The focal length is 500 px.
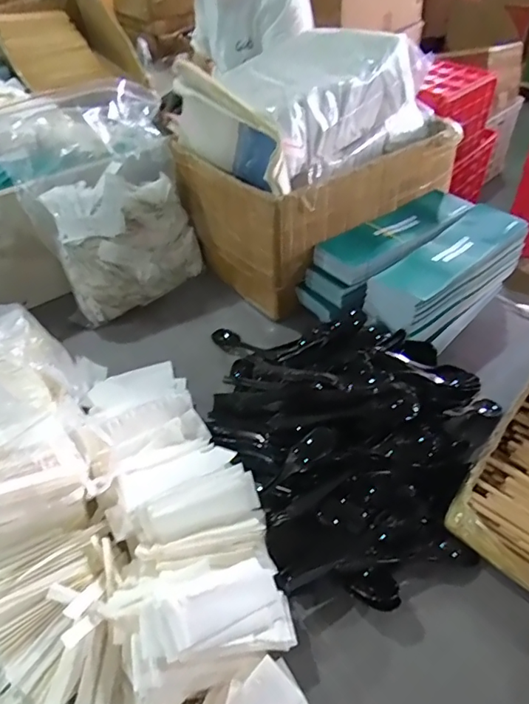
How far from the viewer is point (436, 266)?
71.1cm

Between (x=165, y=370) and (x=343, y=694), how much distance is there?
452mm

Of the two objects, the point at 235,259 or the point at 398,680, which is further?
the point at 235,259

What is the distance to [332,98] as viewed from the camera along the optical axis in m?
0.701

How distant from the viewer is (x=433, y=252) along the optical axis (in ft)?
2.404

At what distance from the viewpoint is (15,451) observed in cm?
47.7

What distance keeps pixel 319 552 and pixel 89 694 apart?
243 millimetres

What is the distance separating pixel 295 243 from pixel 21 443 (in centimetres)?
44.5

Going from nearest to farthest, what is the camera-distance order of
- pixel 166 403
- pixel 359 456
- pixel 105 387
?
pixel 359 456
pixel 166 403
pixel 105 387

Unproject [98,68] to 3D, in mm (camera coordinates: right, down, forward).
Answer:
(-543, -927, 1649)

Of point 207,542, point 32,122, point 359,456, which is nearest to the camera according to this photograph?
point 207,542

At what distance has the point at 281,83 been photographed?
697 millimetres

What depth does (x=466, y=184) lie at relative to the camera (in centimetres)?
208.1

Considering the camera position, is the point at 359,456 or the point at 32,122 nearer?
the point at 359,456

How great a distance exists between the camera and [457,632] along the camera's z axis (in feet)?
1.557

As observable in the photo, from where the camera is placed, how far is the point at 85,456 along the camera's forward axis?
0.525m

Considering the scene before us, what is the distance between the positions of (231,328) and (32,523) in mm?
413

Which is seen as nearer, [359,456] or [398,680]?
[398,680]

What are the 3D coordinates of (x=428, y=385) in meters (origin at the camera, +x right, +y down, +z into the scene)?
(0.197, 0.040, 0.602)

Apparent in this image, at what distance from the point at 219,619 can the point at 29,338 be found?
0.384 m

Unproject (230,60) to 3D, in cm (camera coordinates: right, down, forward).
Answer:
(-8.9, -77.1, 133.0)

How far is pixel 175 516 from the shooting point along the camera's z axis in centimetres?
50.2

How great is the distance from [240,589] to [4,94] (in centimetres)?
133.0
